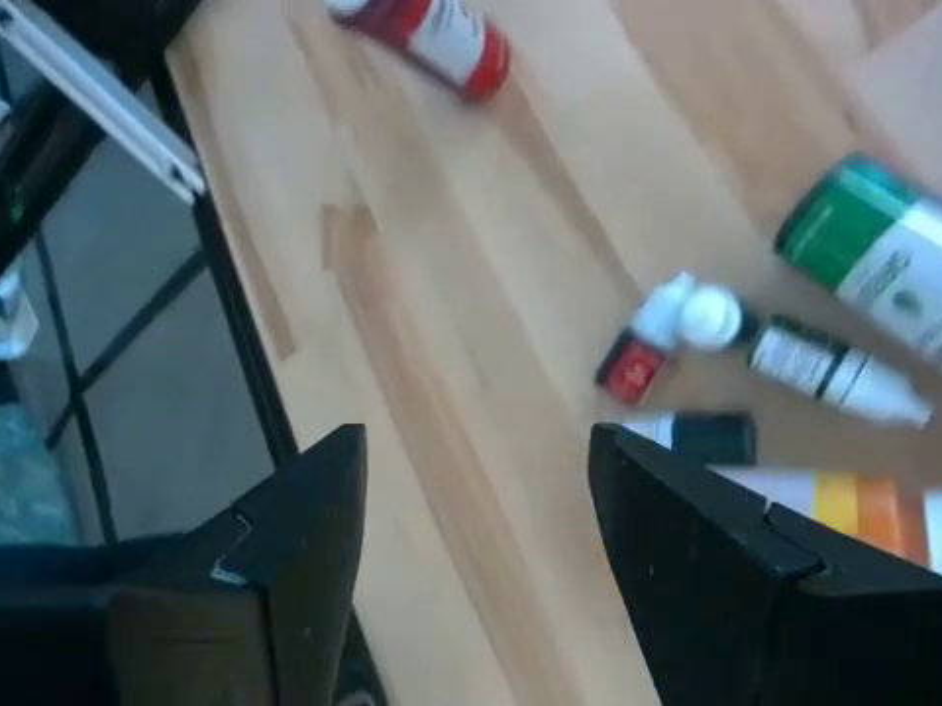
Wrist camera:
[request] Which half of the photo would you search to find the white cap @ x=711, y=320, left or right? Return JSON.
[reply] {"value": "right"}
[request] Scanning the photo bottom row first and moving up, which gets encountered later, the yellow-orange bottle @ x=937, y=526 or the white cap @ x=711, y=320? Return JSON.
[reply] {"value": "the white cap"}
